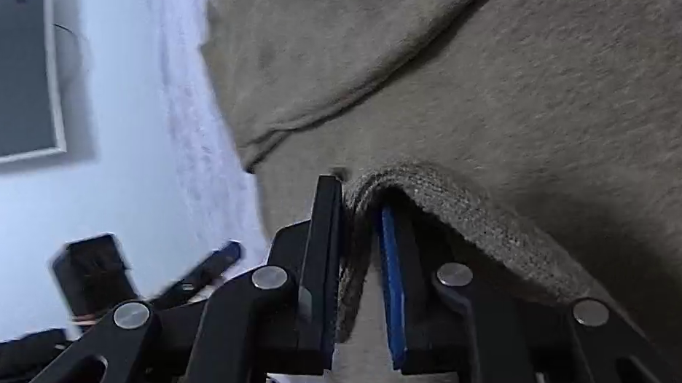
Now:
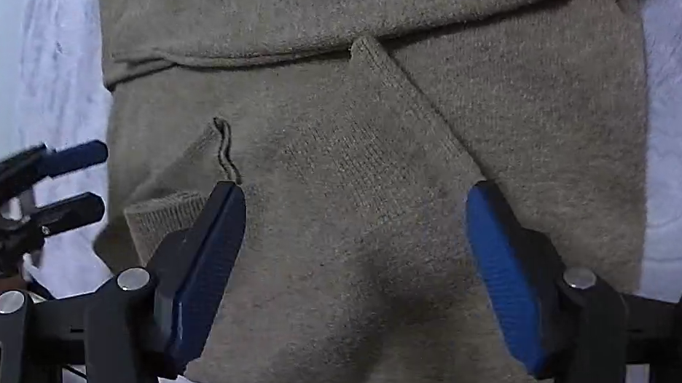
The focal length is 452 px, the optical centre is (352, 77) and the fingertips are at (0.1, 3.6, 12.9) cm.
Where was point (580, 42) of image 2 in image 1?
out of view
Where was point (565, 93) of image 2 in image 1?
[619, 15]
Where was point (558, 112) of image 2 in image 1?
[622, 40]
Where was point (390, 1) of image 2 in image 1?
out of view
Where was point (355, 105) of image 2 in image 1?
[433, 114]
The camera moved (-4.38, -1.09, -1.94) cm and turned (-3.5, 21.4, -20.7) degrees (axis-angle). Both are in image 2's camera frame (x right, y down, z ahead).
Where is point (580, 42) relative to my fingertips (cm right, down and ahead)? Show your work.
In image 1: out of view, so can't triangulate
Depth ≈ 14.5 cm
Right of the camera ≈ 8.0 cm
Down from the camera ≈ -1.2 cm
Offset = (right, down, depth) - fingertips = (8.0, -1.2, 14.5) - (0.1, 3.6, 12.9) = (7.9, -4.8, 1.6) cm
Would closing now pinch that exact spot? no
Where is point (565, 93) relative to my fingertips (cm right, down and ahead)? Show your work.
In image 1: (619, 15)
Lens distortion: large, but it mostly cancels out here
Without the rotation = (619, 15) rotated by (3.5, -21.4, 20.7) degrees = (437, 55)
Parallax in x = 437 - 565 = -128 px
Pixels from centre = 437 - 352 = 85 px
Depth = (focal length * move right - pixels from centre * move ahead) / parallax = (452 * (-4.38) - 85 * (-1.94)) / (-128) = (-1979.76 - (-164.9)) / (-128) = -1814.86 / (-128) = 14.2 cm
Right of the camera ≈ 7.3 cm
Down from the camera ≈ 0.6 cm
Offset = (right, down, depth) - fingertips = (7.3, 0.6, 14.2) - (0.1, 3.6, 12.9) = (7.2, -3.0, 1.3) cm
Would closing now pinch that exact spot? no
